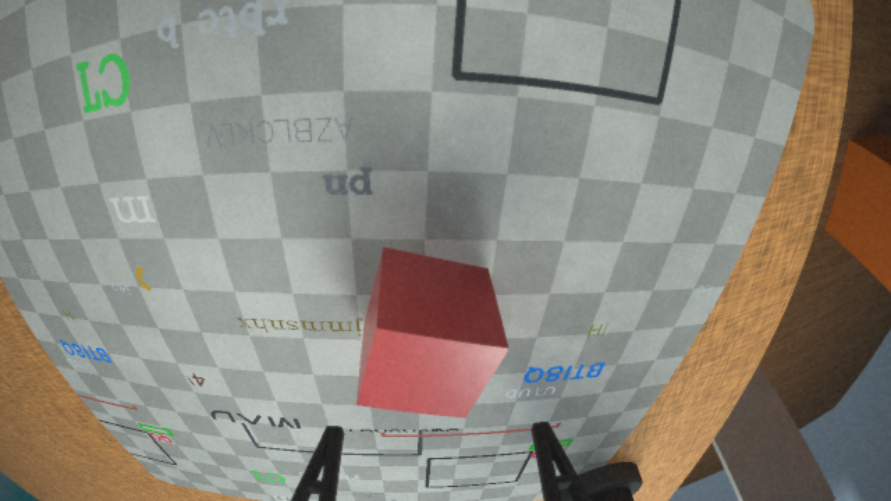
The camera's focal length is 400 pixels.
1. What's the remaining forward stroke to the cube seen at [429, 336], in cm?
Looks like 2.2 cm.
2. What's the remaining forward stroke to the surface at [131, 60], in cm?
Looks like 6.1 cm.
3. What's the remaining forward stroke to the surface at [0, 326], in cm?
Looks like 5.1 cm.
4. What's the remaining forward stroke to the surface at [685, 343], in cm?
Looks like 7.2 cm.
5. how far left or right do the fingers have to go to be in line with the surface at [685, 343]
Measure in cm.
About 15.2 cm to the right, I think.
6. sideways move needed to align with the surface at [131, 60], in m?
0.108 m to the left or so.
